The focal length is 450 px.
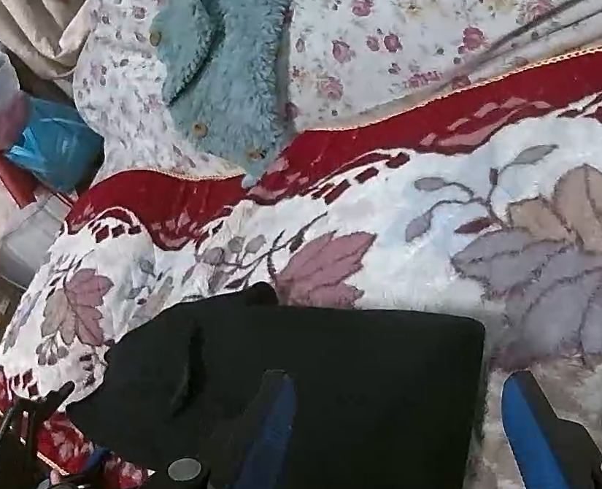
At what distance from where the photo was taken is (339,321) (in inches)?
9.92

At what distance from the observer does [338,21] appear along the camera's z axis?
476 millimetres

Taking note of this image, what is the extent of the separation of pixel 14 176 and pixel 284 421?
1.220 m

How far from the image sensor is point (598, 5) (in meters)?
0.297

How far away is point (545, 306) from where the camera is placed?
19.0cm

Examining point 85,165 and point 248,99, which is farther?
point 85,165

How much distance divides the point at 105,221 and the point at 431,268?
61.7 centimetres

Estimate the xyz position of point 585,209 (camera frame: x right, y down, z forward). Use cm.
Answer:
(15.2, -2.1, 20.7)

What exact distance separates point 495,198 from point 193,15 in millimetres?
497

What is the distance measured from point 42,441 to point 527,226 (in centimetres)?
67.4

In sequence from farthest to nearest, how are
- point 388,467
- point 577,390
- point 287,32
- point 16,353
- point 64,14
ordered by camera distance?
point 64,14 > point 16,353 > point 287,32 > point 388,467 > point 577,390

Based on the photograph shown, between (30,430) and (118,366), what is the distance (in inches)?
4.91

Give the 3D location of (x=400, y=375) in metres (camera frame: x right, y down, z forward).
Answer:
(0.047, 0.063, 0.205)

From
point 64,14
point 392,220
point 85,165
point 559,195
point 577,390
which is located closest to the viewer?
point 577,390

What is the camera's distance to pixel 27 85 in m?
1.011

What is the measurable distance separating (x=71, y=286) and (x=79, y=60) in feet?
1.856

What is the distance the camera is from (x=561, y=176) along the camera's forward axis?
0.234 metres

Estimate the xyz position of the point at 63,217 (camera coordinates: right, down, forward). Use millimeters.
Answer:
(-826, -100, 1393)

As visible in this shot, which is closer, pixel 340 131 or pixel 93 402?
pixel 93 402

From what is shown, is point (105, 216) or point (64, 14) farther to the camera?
point (64, 14)

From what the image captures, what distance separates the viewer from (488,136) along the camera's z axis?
0.319 metres

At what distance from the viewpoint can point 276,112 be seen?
566 millimetres

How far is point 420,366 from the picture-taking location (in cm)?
20.1
